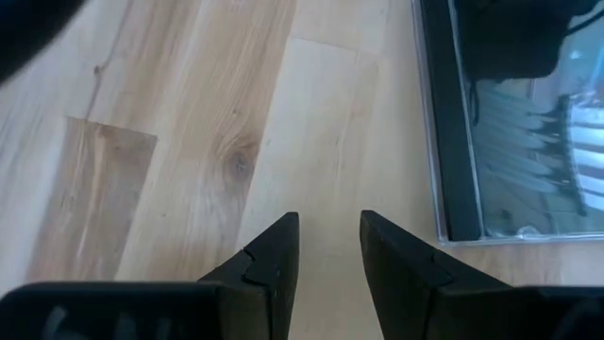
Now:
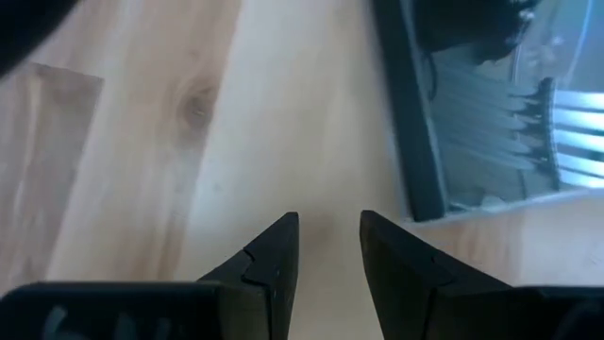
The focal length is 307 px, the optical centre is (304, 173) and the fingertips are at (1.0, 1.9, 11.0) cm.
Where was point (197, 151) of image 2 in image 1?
[240, 203]
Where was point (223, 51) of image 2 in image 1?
[263, 109]
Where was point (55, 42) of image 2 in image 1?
[117, 106]
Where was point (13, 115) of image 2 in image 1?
[80, 171]
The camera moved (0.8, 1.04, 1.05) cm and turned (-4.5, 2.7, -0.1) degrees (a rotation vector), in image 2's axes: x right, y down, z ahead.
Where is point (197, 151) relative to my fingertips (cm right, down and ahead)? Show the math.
Match in image 1: (240, 203)
Lens distortion: small
Without the rotation = (240, 203) rotated by (4.5, -2.7, 0.1) degrees = (225, 179)
Shift in x = 225 - 197 = 28 px
Pixels from centre = 225 - 304 = -79 px
Depth = (focal length * move right - pixels from centre * move ahead) / shift = (307 * 0.8 - (-79) * 1.05) / 28 = (245.6 - (-82.95)) / 28 = 328.55 / 28 = 11.7 cm
Right of the camera = (x - centre x) * depth / focal length = (197 - 304) * 11.7 / 307 = -4.1 cm
Down from the camera = (y - centre y) * depth / focal length = (151 - 173) * 11.7 / 307 = -0.8 cm
From the fingertips = (right, down, depth) - fingertips = (-4.1, -0.8, 11.7) - (1.0, 1.9, 11.0) = (-5.1, -2.7, 0.7) cm
Is that point where the fingertips would close? no
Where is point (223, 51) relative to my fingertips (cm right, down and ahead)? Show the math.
Match in image 1: (263, 109)
Lens distortion: small
Without the rotation = (263, 109) rotated by (4.5, -2.7, 0.1) degrees = (247, 83)
Shift in y = 83 - 51 = 32 px
Pixels from centre = 83 - 173 = -90 px
Depth = (focal length * move down - pixels from centre * move ahead) / shift = (307 * 1.04 - (-90) * 1.05) / 32 = (319.28 - (-94.5)) / 32 = 413.78 / 32 = 12.9 cm
Right of the camera = (x - centre x) * depth / focal length = (223 - 304) * 12.9 / 307 = -3.4 cm
Down from the camera = (y - centre y) * depth / focal length = (51 - 173) * 12.9 / 307 = -5.1 cm
From the fingertips = (right, down, depth) - fingertips = (-3.4, -5.1, 12.9) - (1.0, 1.9, 11.0) = (-4.4, -7.0, 1.9) cm
Is that point where the fingertips would close? no
